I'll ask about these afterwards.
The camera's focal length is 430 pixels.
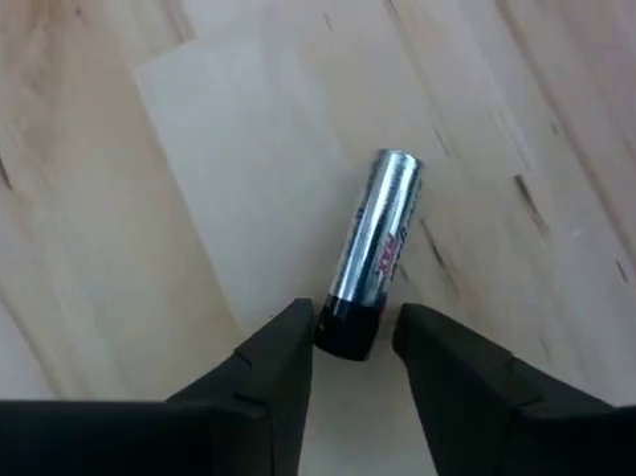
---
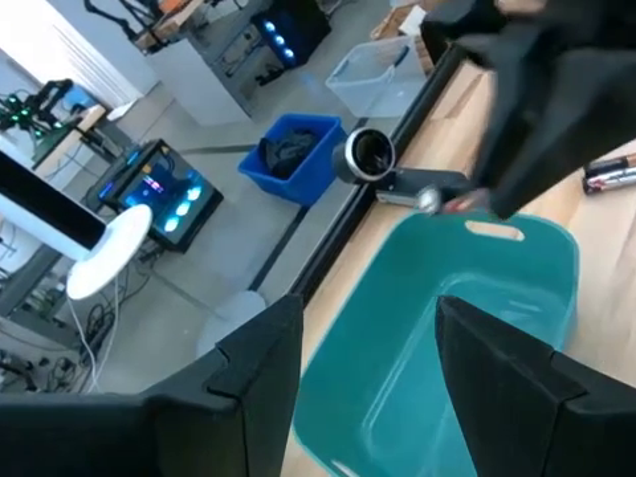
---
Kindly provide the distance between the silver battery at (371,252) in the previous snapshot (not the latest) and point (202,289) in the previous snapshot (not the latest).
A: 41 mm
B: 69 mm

A

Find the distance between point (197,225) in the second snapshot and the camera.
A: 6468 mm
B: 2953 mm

B

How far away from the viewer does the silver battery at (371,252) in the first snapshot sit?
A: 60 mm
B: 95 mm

B

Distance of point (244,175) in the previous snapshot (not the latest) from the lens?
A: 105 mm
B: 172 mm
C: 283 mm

A

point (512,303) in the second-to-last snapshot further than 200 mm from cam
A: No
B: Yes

A

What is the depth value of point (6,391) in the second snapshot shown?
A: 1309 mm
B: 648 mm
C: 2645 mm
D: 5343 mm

C

